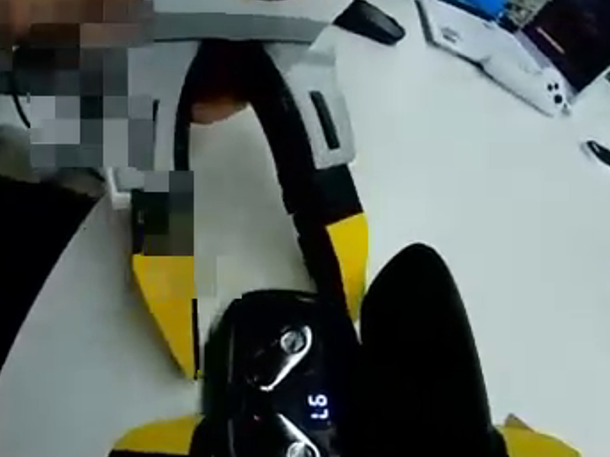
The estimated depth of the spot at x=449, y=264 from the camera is 205 millimeters.
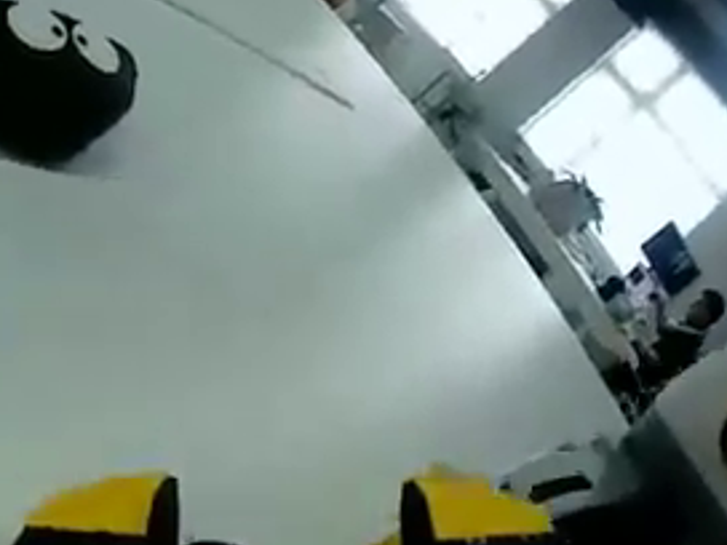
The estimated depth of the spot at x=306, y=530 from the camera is 155 millimeters.
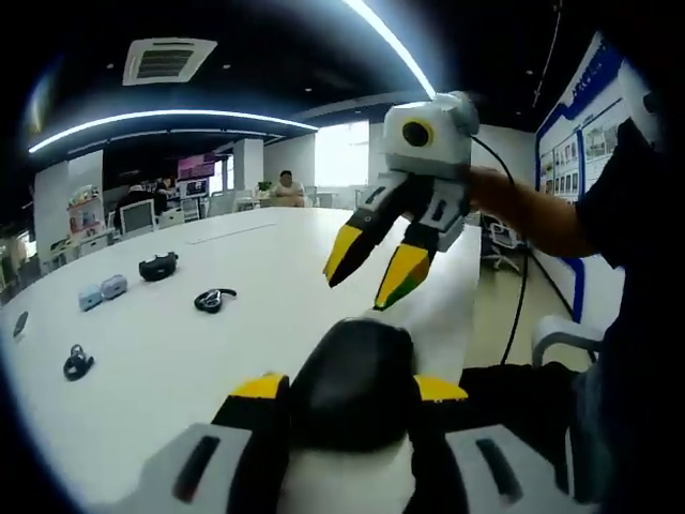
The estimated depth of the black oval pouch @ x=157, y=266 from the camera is 253 millimeters.
